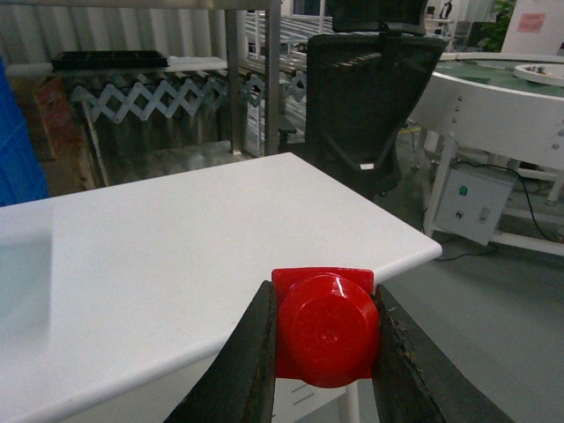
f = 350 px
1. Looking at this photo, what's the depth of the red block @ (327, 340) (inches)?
3.4 inches
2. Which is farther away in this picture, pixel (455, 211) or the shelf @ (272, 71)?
pixel (455, 211)
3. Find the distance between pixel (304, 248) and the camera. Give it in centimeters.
57.7 centimeters
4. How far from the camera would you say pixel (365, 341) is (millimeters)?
85 millimeters
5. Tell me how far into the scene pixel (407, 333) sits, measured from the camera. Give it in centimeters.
7.7 centimeters
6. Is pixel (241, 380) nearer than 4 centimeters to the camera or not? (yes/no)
no
